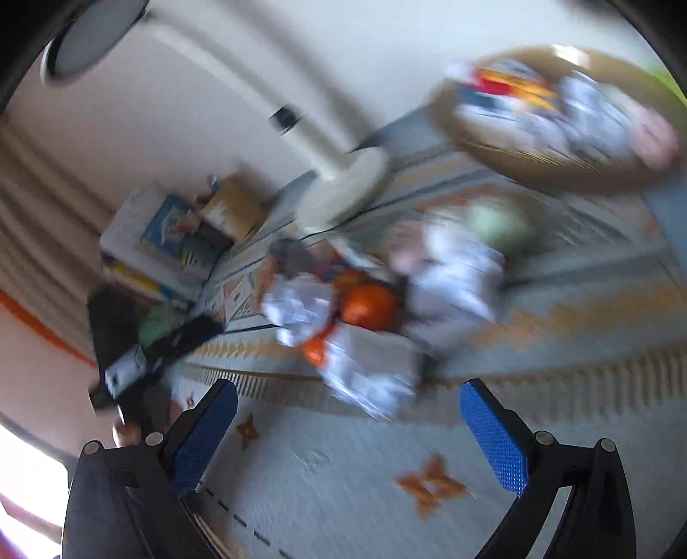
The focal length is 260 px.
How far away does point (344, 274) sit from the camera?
0.221 m

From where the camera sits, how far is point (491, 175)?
0.201 m

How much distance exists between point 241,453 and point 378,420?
0.564 feet

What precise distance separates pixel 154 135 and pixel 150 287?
0.349 meters

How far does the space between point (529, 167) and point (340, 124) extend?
12.91 inches

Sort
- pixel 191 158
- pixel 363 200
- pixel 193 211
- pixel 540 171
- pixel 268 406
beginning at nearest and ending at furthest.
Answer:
pixel 540 171 → pixel 268 406 → pixel 363 200 → pixel 191 158 → pixel 193 211

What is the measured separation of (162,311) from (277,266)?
0.512 meters

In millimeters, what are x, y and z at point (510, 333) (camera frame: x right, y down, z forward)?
(101, 18, 140)

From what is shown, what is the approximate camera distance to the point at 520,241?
0.141 m

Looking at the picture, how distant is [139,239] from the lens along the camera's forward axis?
0.465 metres

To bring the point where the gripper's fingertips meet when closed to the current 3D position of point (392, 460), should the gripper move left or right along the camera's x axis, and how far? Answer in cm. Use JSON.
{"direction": "right", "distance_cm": 2.9}

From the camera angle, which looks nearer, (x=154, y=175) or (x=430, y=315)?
(x=430, y=315)

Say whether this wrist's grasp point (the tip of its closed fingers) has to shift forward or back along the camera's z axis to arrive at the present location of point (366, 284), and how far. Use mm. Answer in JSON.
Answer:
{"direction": "forward", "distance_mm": 66}

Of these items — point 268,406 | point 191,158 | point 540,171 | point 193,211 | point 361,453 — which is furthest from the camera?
point 193,211

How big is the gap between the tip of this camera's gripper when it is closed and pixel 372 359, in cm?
2.2

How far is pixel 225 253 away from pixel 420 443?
1.979ft

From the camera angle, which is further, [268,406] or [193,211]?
[193,211]

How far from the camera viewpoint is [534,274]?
14.4cm

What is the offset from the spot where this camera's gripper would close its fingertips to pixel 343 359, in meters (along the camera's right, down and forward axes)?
(-0.003, -0.005, 0.017)

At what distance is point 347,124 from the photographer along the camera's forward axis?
339 mm

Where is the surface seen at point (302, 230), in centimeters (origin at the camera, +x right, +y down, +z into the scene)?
(-5.8, -9.8, 34.5)

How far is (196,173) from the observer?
470 mm

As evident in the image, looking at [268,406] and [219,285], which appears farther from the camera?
[219,285]

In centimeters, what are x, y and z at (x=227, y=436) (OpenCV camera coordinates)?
(-14.1, 15.7, 26.5)

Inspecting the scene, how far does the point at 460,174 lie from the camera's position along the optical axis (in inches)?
8.91

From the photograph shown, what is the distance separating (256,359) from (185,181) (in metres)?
0.484

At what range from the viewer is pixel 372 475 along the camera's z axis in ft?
0.491
